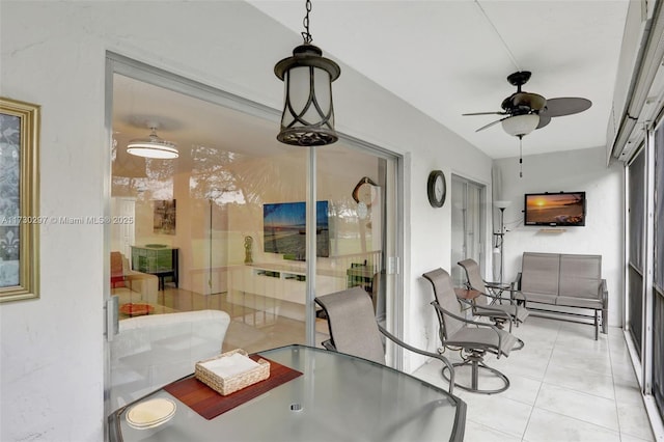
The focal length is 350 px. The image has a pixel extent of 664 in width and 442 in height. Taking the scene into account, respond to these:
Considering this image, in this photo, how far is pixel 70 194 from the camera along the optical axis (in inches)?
47.5

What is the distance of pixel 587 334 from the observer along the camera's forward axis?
4578 mm

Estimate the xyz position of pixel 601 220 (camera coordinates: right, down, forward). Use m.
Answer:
(4.06, -0.01, 5.20)

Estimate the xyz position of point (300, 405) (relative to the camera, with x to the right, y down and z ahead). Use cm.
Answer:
(-11, 67, 125)

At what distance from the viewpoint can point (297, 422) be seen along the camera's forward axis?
116 cm

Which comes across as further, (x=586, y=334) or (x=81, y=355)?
(x=586, y=334)

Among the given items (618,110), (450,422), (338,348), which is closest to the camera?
(450,422)

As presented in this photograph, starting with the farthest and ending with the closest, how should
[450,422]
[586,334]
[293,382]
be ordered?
[586,334]
[293,382]
[450,422]

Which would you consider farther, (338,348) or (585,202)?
(585,202)

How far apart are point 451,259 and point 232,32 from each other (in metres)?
3.70

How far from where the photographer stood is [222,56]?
1704mm

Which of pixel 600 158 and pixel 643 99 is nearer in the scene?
pixel 643 99

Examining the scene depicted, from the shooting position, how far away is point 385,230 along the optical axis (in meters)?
3.23

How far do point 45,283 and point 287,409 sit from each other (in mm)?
925

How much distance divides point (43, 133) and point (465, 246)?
16.3 feet

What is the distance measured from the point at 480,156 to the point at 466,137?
0.99m

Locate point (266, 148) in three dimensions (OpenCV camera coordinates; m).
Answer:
(-0.41, -0.45, 2.17)

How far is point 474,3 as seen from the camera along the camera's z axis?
6.07ft

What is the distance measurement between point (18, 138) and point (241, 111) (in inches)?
40.2

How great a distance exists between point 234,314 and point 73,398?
86 cm

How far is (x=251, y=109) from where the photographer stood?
6.40ft

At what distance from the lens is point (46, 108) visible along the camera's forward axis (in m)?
1.15

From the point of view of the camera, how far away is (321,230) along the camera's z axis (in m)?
2.48
